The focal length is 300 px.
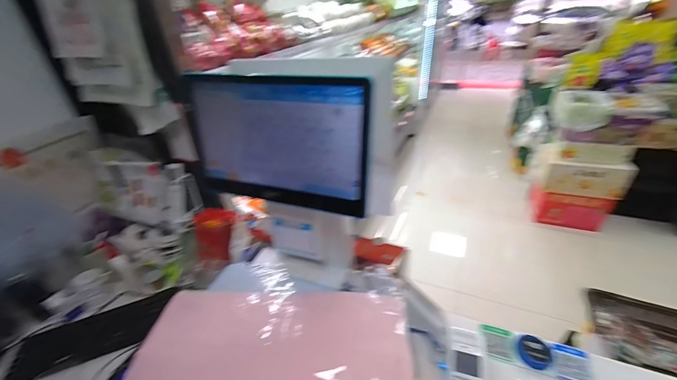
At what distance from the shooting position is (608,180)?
1.724 m

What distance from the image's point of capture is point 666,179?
1.655 meters

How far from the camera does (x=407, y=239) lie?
259.5cm

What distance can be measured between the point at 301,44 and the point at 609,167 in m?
1.831

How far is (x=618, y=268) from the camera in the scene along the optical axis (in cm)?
193.2

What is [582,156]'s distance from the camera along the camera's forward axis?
5.626ft

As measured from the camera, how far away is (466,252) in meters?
2.281

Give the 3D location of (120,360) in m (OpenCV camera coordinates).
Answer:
(-0.498, 0.389, 0.677)

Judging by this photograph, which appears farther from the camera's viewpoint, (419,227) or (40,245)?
(419,227)

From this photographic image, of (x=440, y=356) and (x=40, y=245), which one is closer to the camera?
(x=440, y=356)

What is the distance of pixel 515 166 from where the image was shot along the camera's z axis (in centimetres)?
253.7

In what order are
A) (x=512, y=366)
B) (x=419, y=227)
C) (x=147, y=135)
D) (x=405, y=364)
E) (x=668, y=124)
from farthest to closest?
(x=419, y=227) → (x=668, y=124) → (x=147, y=135) → (x=512, y=366) → (x=405, y=364)

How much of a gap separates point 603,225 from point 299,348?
88.02 inches

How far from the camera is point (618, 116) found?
1.537 metres

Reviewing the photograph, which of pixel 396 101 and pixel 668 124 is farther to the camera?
pixel 396 101

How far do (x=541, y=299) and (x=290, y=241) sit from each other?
7.249 ft

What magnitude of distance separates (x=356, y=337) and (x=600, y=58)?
231.1 cm

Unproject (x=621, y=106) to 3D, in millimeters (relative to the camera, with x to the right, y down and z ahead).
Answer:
(1445, -426, 1512)

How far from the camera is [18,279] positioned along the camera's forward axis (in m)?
0.699

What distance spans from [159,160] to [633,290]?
2.747 meters

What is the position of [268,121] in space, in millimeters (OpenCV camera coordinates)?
(-114, -112, 482)

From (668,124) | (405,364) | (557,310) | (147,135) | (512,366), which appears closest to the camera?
(405,364)

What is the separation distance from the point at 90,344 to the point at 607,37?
278.1 cm
